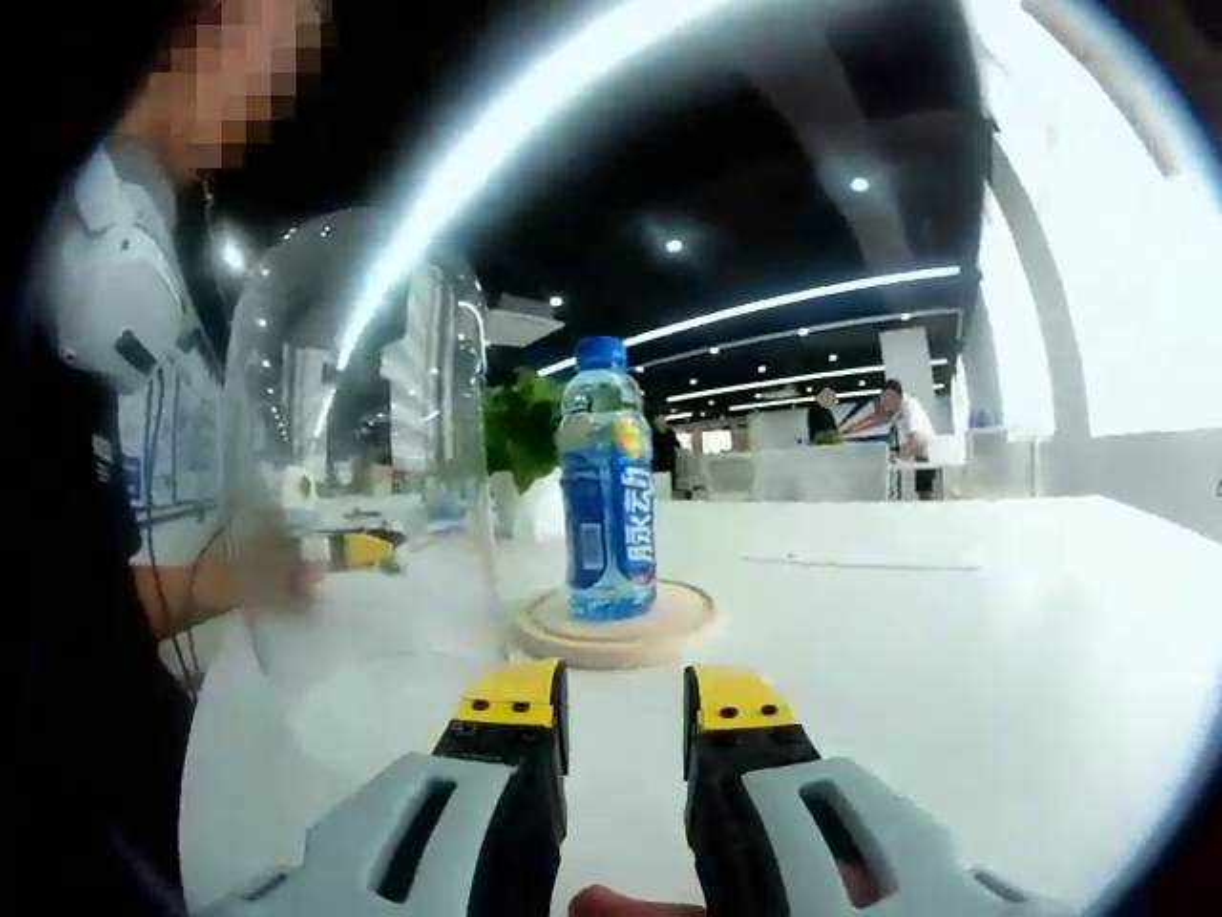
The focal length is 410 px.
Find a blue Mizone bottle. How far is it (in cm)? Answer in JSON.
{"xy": [604, 440], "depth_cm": 27.5}
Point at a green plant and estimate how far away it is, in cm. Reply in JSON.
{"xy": [524, 409], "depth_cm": 66.5}
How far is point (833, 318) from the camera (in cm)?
412.8
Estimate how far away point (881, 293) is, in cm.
347.1
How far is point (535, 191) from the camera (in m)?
2.255
